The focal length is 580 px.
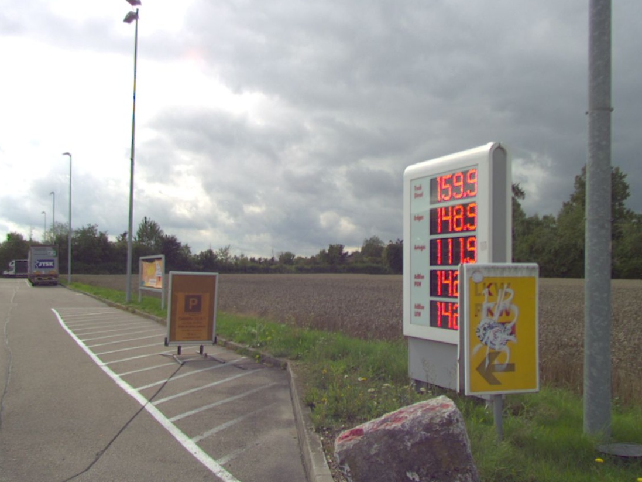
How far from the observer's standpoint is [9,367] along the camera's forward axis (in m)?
8.66

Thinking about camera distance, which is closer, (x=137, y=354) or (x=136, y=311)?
(x=137, y=354)

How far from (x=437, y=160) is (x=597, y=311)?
2.43 metres

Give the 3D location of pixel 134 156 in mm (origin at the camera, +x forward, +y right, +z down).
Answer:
(24544, -7997, -3504)

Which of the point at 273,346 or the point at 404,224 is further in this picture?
the point at 273,346

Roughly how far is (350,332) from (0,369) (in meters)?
6.43

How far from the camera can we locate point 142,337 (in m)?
13.5

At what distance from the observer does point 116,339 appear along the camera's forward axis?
12571 mm

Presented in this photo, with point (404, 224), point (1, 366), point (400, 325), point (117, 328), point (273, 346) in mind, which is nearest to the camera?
point (404, 224)

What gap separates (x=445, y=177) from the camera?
6508mm

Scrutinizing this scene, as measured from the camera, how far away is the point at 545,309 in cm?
468

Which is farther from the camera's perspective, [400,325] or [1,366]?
[400,325]

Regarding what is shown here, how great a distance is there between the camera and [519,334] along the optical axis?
462 centimetres

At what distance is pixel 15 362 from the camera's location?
9.12 meters

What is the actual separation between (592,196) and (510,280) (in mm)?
950

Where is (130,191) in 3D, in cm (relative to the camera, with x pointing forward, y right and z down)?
(2437, -813, -206)

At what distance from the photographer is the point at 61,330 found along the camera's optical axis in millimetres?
14614

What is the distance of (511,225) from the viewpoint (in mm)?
5883

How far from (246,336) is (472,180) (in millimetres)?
6931

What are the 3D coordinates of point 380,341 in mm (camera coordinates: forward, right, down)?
(9106, 909, 1518)

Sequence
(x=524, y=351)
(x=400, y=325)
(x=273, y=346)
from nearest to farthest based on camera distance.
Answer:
(x=524, y=351)
(x=273, y=346)
(x=400, y=325)

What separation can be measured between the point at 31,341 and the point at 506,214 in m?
10.2

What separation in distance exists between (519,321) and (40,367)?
7355 mm
